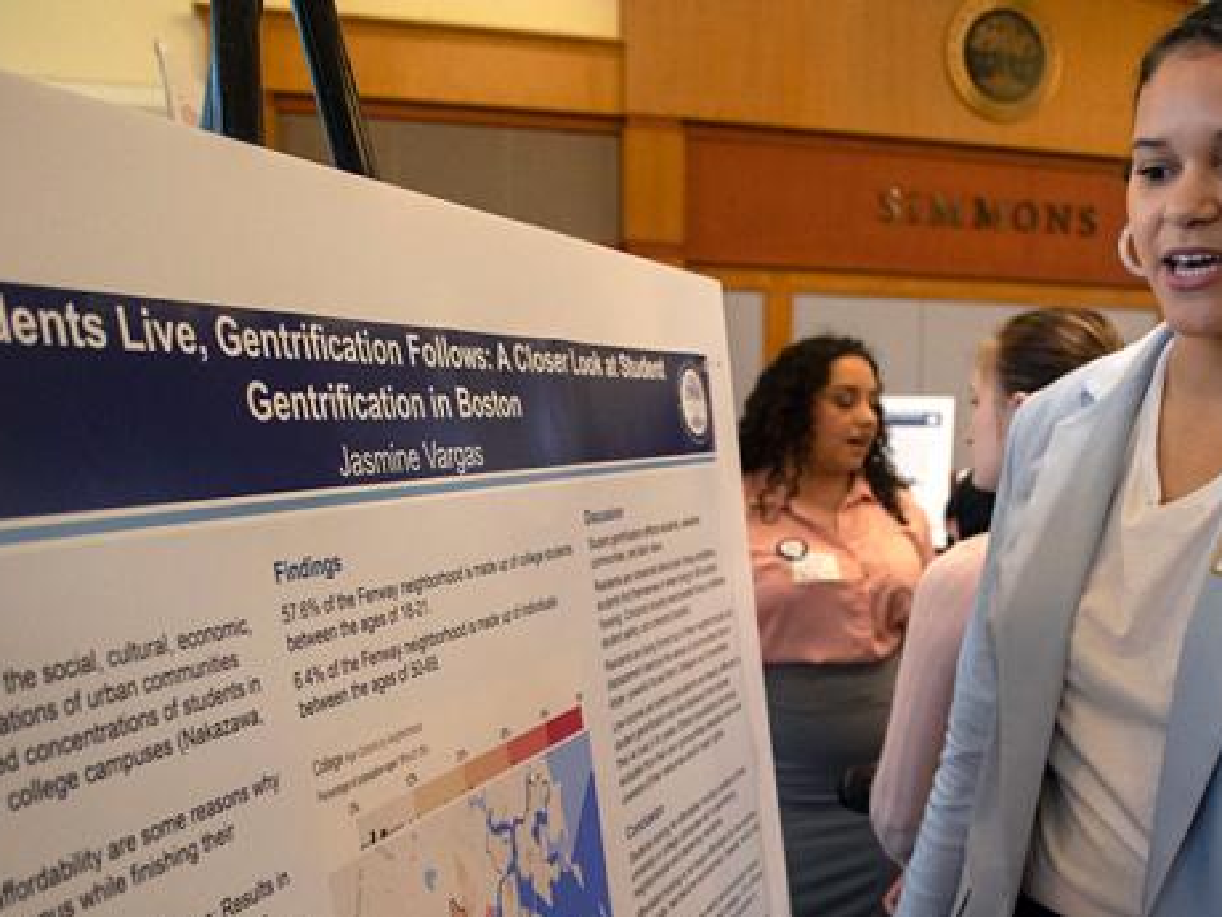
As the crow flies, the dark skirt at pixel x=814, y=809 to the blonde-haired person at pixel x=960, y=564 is 0.67 metres.
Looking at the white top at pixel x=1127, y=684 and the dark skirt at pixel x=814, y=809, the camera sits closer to the white top.
